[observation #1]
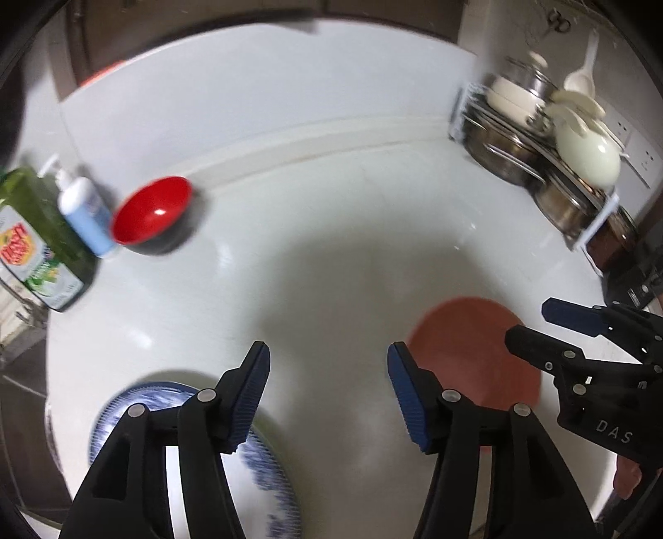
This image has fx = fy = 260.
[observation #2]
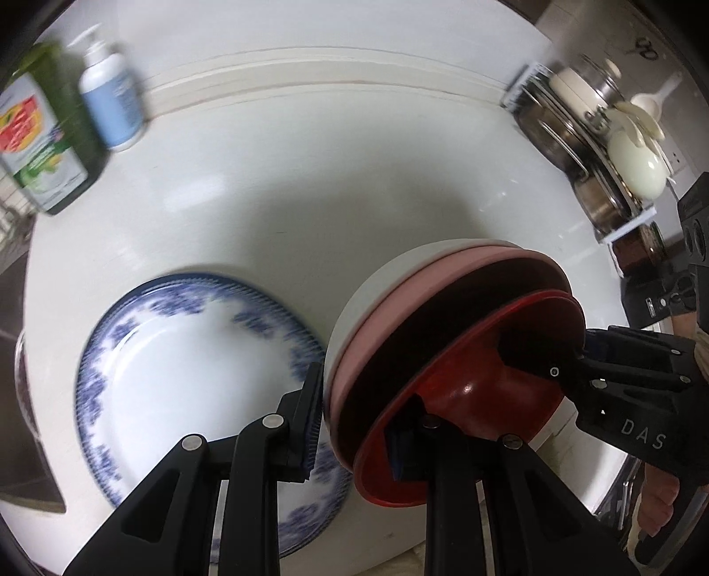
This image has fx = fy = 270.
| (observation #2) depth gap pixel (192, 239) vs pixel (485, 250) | 4.3 inches. |
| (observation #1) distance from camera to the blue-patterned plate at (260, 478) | 5.6 inches. |
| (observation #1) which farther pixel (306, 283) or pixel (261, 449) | Pixel (306, 283). |
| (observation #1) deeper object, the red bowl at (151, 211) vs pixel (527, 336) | The red bowl at (151, 211). |
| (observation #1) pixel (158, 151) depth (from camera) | 10.1 inches. |
